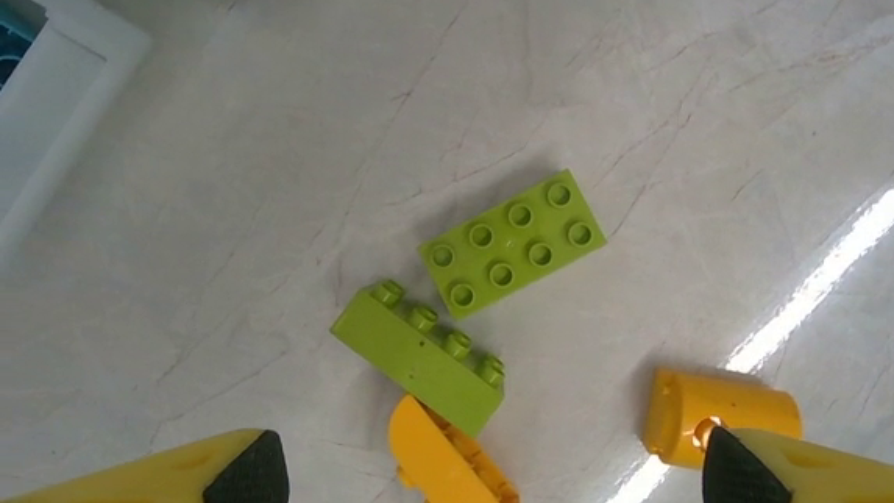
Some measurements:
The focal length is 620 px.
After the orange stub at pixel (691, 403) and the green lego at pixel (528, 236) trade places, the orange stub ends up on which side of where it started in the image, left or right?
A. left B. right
A.
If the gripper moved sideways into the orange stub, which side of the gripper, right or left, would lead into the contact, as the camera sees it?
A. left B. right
B.
